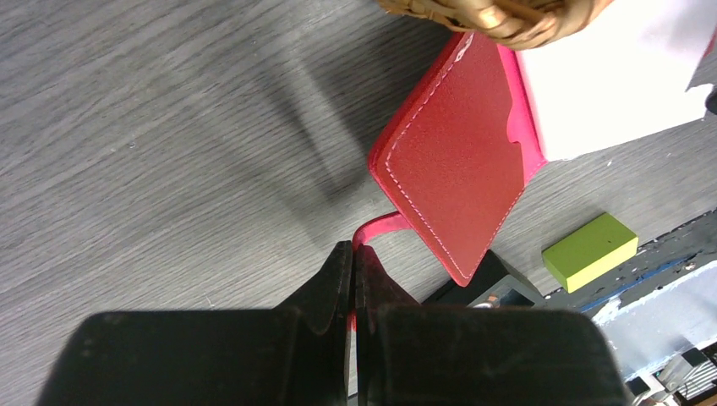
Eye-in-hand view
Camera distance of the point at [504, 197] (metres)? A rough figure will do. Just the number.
0.16

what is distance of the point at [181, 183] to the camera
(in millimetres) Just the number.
127

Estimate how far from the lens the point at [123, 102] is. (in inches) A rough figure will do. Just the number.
4

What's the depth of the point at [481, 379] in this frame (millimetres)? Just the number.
30

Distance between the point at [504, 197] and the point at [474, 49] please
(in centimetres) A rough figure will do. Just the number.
7

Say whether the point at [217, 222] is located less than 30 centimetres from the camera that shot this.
yes

